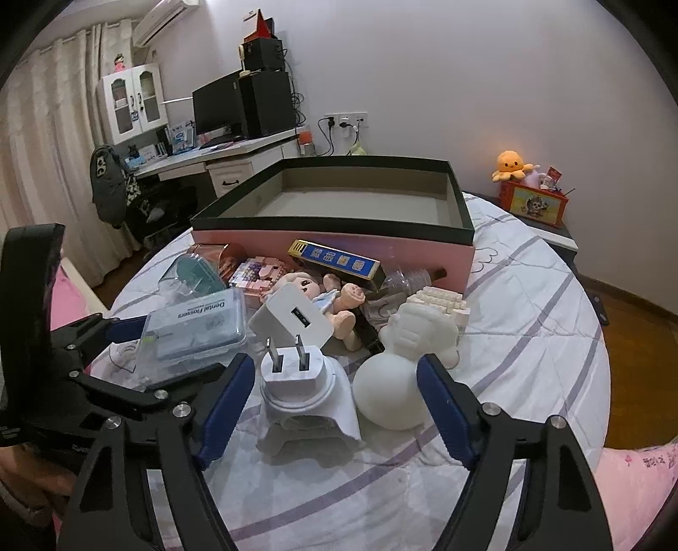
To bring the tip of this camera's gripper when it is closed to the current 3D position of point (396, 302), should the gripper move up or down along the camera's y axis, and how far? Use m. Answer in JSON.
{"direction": "up", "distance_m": 0.028}

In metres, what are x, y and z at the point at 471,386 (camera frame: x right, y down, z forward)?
(0.085, 0.059, 0.139)

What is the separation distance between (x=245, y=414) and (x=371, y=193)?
0.341 meters

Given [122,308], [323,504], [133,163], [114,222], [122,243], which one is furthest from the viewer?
[122,243]

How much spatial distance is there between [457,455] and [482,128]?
140.0cm

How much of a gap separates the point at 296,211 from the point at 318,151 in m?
1.262

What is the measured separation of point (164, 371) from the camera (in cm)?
15.7

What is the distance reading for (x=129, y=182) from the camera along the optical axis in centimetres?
127.1

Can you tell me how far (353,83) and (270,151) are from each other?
0.586 metres

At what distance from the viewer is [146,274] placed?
277 mm

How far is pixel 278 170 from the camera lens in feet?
1.327

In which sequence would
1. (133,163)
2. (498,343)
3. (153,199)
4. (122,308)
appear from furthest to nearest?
(133,163)
(153,199)
(122,308)
(498,343)

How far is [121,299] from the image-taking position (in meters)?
0.247

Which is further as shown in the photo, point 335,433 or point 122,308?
point 122,308

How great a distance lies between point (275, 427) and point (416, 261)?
0.157 metres

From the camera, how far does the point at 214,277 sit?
0.666 feet

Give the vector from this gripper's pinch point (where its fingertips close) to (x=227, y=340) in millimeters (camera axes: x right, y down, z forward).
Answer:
(-70, -5, 27)

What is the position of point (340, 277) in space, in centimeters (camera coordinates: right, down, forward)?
(0.5, -1.0, 19.1)

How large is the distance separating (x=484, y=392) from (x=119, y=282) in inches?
95.20

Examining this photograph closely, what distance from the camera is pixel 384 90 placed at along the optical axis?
1.026 m

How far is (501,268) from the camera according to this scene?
0.222 metres

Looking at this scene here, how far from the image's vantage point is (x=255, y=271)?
0.733 ft

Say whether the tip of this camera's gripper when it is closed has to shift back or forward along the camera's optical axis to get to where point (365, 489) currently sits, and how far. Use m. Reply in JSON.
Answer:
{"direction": "back", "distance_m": 0.026}

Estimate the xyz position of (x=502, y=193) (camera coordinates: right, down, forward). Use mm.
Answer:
(821, -477, 1021)

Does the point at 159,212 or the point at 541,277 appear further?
the point at 159,212

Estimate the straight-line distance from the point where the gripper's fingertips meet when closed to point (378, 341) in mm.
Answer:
42

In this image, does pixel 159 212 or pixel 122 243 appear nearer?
pixel 159 212
